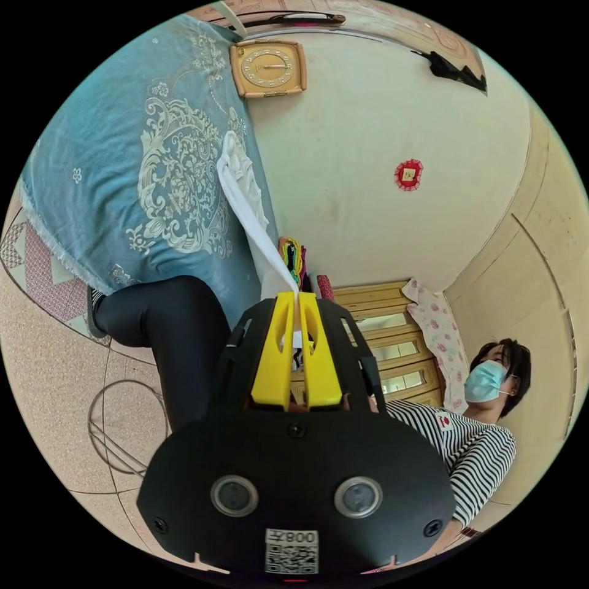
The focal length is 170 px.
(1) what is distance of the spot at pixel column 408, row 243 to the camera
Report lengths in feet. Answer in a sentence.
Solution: The scene depth at the spot at pixel column 408, row 243 is 6.1 ft.
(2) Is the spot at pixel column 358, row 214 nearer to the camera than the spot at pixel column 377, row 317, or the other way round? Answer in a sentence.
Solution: Comparing how far the spot at pixel column 377, row 317 and the spot at pixel column 358, row 214 are from the camera, the nearer is the spot at pixel column 358, row 214.
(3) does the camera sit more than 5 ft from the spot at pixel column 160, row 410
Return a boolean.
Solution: False
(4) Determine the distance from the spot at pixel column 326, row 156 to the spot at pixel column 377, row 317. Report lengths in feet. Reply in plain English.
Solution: Straight-line distance, the spot at pixel column 326, row 156 to the spot at pixel column 377, row 317: 6.9 ft.
